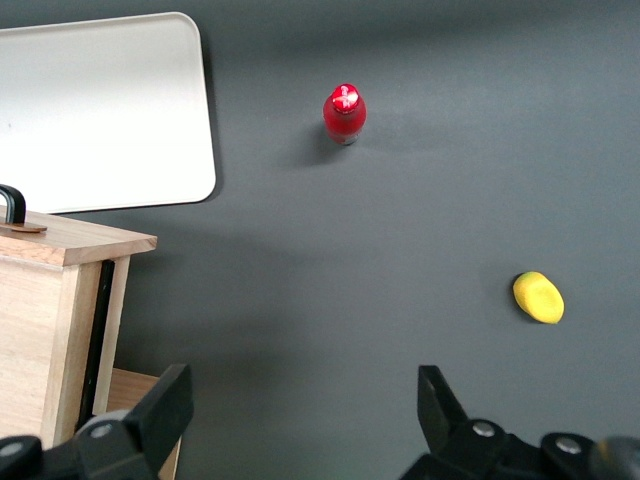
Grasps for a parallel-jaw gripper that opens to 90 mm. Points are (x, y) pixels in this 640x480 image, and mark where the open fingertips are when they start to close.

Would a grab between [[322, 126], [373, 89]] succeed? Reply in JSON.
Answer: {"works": true}

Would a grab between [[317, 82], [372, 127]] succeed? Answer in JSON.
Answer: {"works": true}

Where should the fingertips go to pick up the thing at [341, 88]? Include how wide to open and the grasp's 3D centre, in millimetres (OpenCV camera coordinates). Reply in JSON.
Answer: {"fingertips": [[327, 137], [366, 76]], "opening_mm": 76, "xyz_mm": [24, -144, 415]}

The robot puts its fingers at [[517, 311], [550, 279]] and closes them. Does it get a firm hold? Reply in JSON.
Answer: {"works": true}

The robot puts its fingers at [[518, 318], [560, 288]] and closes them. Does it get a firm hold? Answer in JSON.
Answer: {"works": true}

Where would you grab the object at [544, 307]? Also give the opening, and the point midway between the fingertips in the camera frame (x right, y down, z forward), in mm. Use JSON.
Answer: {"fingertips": [[516, 312], [554, 280]], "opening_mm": 74, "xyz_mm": [319, 85, 581]}

